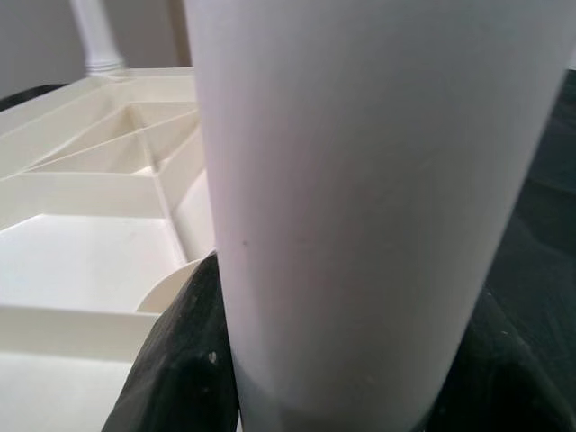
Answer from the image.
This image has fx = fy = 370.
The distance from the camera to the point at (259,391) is 60 millimetres.
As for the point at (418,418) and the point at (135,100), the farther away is the point at (135,100).
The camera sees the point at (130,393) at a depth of 56 millimetres.
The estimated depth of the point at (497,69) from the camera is 45 millimetres.
